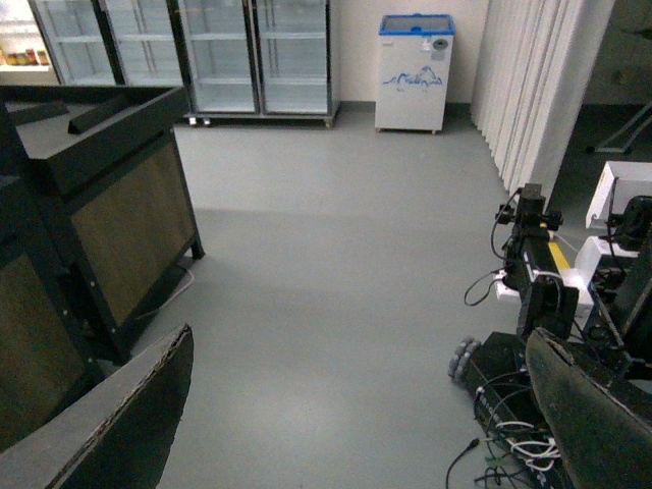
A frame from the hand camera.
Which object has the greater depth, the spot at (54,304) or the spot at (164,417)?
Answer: The spot at (54,304)
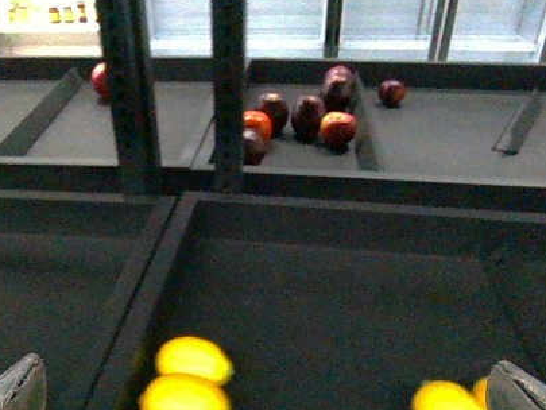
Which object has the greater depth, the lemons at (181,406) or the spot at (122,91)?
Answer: The spot at (122,91)
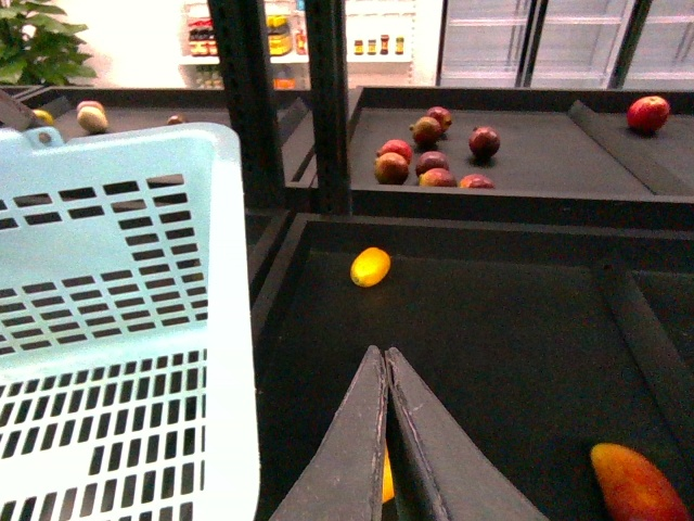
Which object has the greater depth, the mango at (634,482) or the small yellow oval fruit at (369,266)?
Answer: The small yellow oval fruit
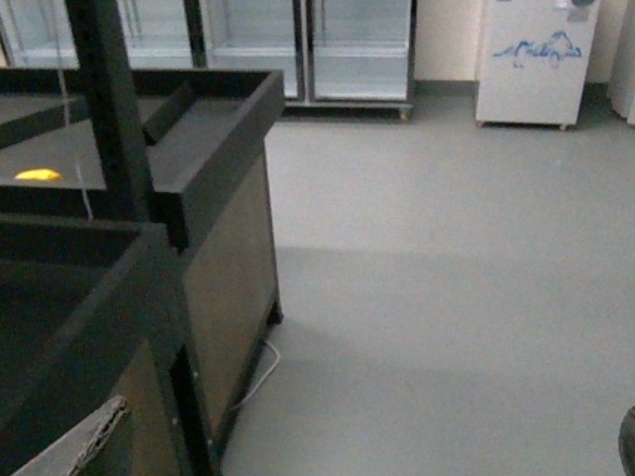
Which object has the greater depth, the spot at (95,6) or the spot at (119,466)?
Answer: The spot at (95,6)
